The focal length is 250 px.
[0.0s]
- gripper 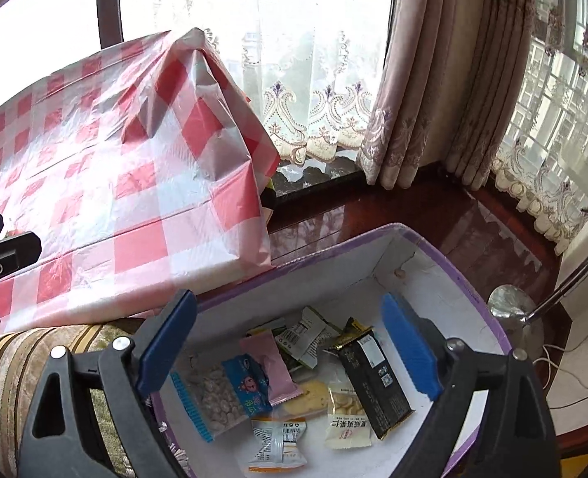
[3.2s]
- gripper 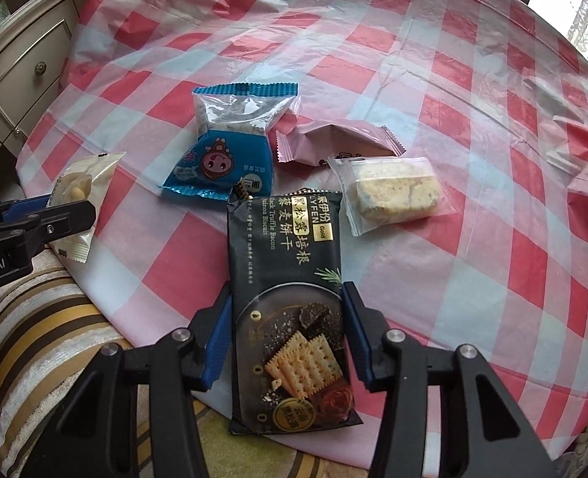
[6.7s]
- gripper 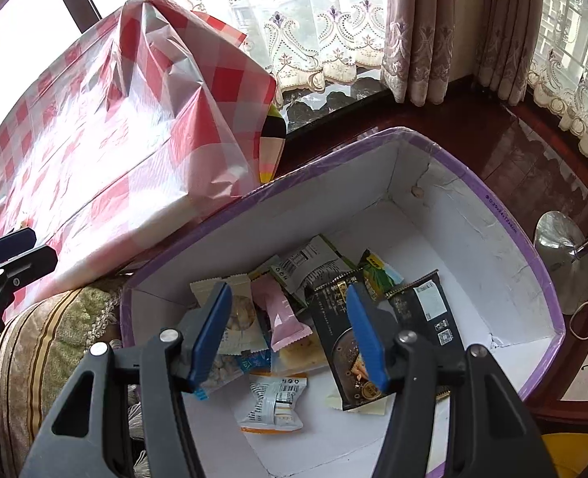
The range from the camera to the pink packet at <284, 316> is 21.9 centimetres.
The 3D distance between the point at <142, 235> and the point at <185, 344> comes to 13.2 centimetres.
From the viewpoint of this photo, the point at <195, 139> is 17.8 centimetres away.
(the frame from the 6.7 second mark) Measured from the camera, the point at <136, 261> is 18.3 centimetres away.
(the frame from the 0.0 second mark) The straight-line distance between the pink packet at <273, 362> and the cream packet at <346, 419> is 10.9 centimetres.
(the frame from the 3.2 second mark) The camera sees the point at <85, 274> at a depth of 13.1 centimetres.
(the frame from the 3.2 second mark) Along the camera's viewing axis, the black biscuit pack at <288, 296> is 11.0 centimetres out.
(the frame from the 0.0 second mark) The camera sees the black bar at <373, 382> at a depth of 24.3 centimetres.
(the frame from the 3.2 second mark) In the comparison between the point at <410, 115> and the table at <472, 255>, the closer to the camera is the table at <472, 255>.
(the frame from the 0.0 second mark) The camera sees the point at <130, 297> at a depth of 17.4 centimetres.
